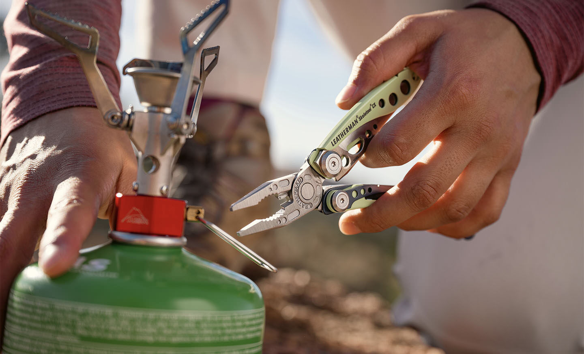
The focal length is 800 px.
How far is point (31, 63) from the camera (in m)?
0.410
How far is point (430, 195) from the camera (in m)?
0.412
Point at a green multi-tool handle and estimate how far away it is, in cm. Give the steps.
Position in the image: (361, 126)
Edge pixels: (318, 171), (412, 71)
Size in the image = sqrt((412 - 318)^2 + (171 - 71)^2) = 137 px
Physical size ≈ 7.1 cm
Depth = focal length * physical size / size in the image = 800 * 7.1 / 137 = 41.5 cm
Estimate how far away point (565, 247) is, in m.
0.562
